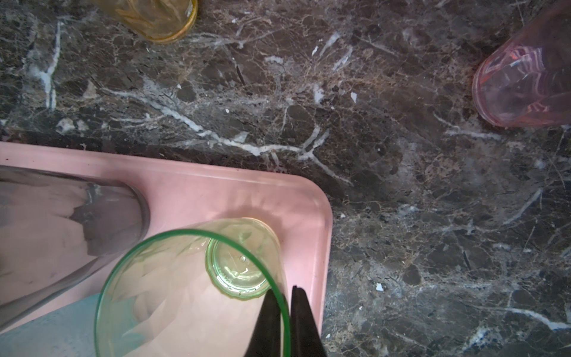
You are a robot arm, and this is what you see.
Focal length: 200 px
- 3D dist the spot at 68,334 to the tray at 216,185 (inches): 5.1
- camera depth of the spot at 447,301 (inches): 7.0
